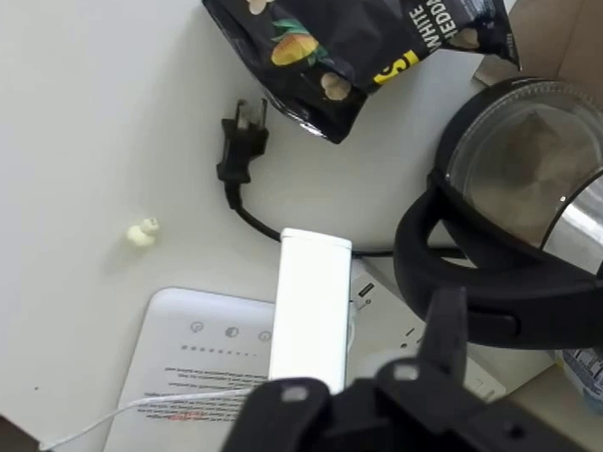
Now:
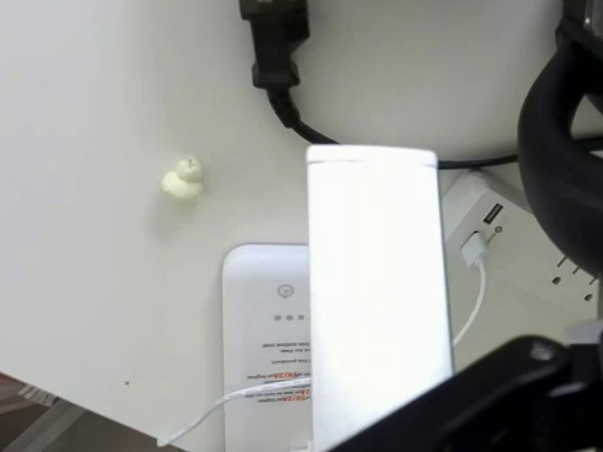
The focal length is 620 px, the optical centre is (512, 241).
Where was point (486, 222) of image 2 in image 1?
[360, 295]
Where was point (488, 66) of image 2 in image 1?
[379, 190]
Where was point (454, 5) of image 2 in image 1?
[364, 149]
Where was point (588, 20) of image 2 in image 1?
[448, 175]
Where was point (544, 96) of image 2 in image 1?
[414, 218]
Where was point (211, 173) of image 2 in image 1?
[163, 232]
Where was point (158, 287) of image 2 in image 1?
[93, 311]
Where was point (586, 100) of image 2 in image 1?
[440, 223]
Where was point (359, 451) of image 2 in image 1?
on the gripper
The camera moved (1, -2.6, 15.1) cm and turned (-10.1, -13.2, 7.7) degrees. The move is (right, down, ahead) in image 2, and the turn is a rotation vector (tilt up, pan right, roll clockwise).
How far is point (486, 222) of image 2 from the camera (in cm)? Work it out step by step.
Match in image 1: (360, 295)
Lens distortion: small
Without the rotation = (360, 295) rotated by (10.1, 13.2, -7.7) degrees = (507, 195)
Shift in y = 195 − 222 = -27 px
Pixels from centre = 195 − 241 = -46 px
Depth = (focal length × move down − pixels from centre × move ahead) / shift = (620 × (-2.6) − (-46) × 15.1) / (-27) = (-1612 − (-694.6)) / (-27) = -917.4 / (-27) = 34.0 cm
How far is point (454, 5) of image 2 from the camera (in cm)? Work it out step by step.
Match in image 1: (364, 149)
Lens distortion: small
Without the rotation = (364, 149) rotated by (10.1, 13.2, -7.7) degrees = (488, 49)
Shift in y = 49 − 5 = 44 px
Pixels from centre = 49 − 241 = -192 px
Depth = (focal length × move down − pixels from centre × move ahead) / shift = (620 × (-2.6) − (-192) × 15.1) / 44 = (-1612 − (-2899.2)) / 44 = 1287.2 / 44 = 29.3 cm
